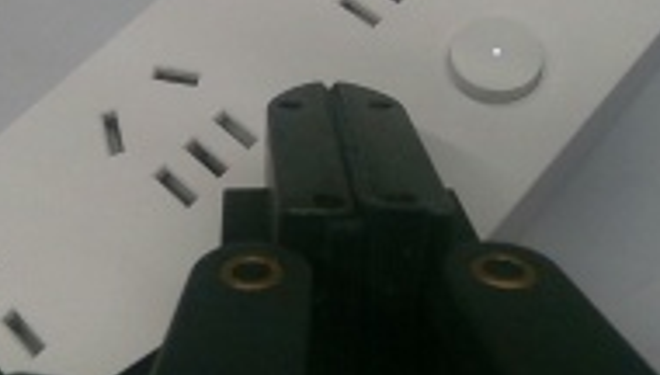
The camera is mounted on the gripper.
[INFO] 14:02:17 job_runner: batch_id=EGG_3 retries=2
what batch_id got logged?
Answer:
EGG_3
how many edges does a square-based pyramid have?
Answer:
8 edges
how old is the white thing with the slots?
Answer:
Can't tell its age from a photo.
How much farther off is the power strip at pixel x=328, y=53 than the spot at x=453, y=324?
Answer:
5.1 centimeters
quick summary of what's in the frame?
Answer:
A dark two-jaw gripper above a white slotted panel, likely a power strip, with a round white raised part near the top right.
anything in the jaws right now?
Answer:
Nothing visible, jaws look closed
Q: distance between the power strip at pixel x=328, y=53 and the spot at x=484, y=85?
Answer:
2.5 centimeters
